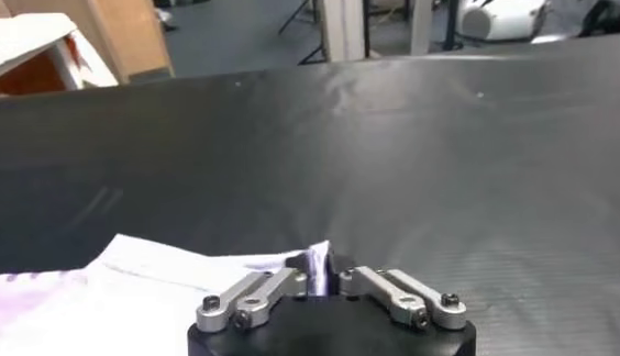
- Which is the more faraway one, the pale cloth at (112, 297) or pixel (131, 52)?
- The more distant is pixel (131, 52).
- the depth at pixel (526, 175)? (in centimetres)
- 28.5 centimetres from the camera.
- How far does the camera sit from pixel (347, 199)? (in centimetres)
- Depth: 28.6 centimetres.
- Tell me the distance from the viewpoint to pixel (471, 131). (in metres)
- I'd say 0.337 metres.
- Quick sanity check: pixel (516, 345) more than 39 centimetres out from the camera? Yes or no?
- no
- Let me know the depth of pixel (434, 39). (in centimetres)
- Looks like 261.6 centimetres.
